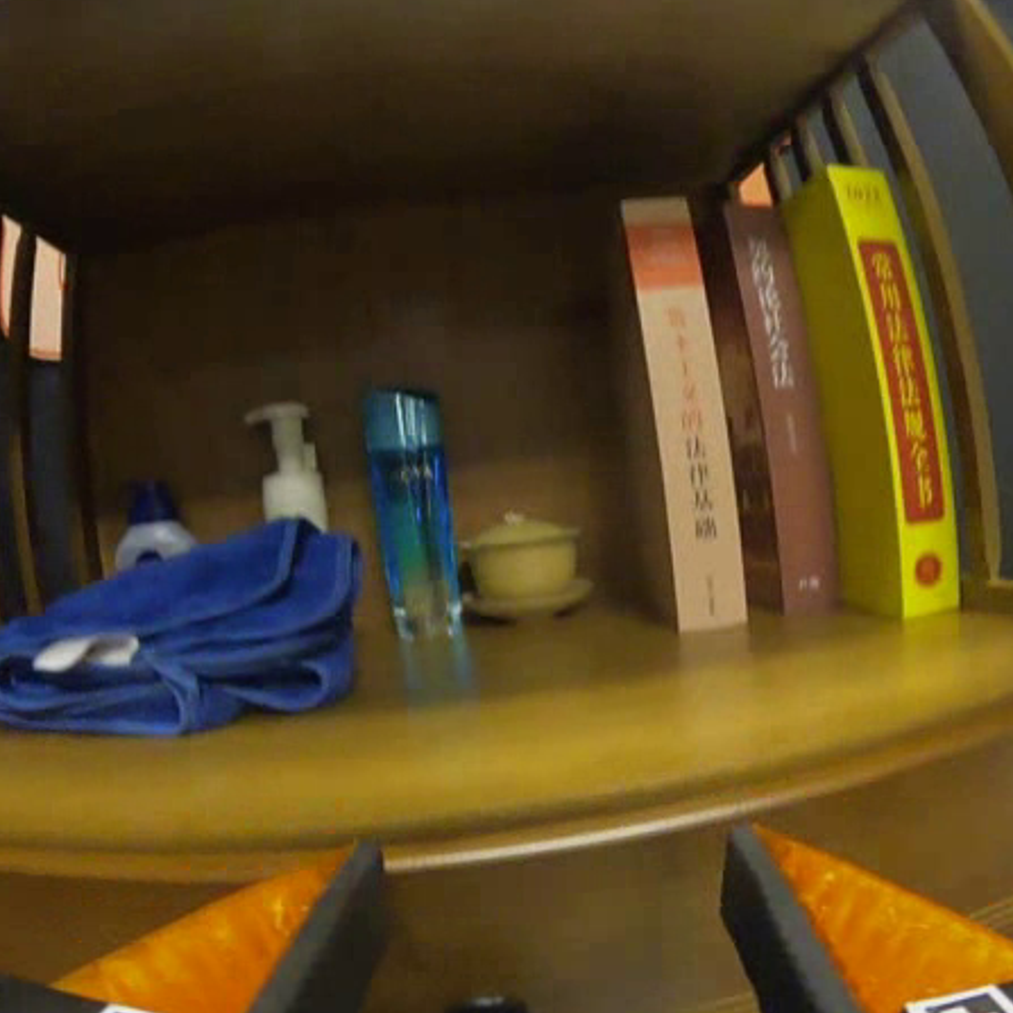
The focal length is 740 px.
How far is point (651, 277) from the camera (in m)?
0.378
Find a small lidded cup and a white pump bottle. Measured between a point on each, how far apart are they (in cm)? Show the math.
Small lidded cup: at (522, 565), depth ≈ 46.2 cm
White pump bottle: at (291, 470), depth ≈ 48.6 cm
Difference across the image ≈ 17.6 cm
Depth difference = 48.6 − 46.2 = 2.4 cm
Straight-line distance = √(difference across the image² + depth difference²) = √(17.6² + 2.4²) = 17.8 cm
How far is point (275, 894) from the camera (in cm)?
12.3
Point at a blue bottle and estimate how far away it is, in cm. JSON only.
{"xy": [411, 508], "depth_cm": 47.7}
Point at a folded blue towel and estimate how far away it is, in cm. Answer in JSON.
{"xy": [177, 635], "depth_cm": 29.1}
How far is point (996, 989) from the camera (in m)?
0.064
